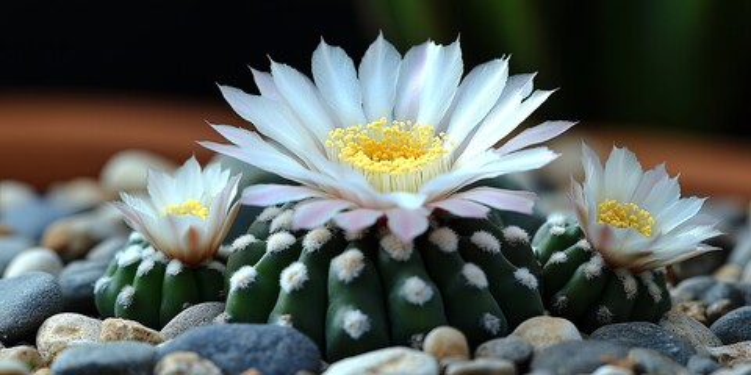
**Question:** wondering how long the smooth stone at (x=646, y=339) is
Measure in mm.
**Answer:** I make the smooth stone at (x=646, y=339) about 21 mm.

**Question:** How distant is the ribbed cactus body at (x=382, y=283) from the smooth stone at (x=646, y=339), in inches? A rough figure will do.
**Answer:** Around 2 in.

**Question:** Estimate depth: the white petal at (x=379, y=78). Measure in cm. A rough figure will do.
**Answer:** Roughly 43 cm from the viewpoint.

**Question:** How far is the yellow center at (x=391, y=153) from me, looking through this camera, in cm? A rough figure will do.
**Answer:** 41 cm from the camera.

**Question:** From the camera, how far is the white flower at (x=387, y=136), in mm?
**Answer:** Close to 419 mm.

